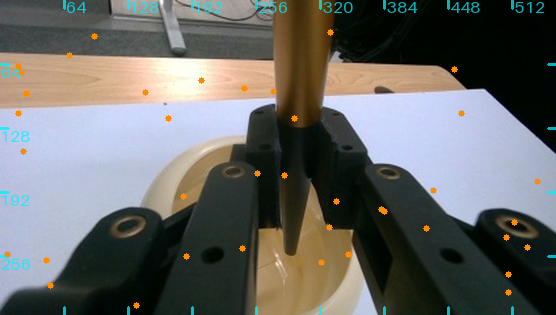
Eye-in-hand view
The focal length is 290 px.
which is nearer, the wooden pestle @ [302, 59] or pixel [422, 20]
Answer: wooden pestle @ [302, 59]
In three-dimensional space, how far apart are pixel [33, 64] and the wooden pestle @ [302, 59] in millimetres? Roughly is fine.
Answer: 320
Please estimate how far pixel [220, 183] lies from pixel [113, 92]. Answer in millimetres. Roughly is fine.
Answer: 272
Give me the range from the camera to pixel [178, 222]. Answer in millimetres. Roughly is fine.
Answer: 72
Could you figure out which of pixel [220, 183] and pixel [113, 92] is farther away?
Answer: pixel [113, 92]
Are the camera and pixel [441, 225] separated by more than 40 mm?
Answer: Yep
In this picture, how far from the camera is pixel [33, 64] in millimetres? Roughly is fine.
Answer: 276
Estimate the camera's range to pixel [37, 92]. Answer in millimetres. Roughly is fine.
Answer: 258
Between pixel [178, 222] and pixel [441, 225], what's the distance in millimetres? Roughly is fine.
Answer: 61
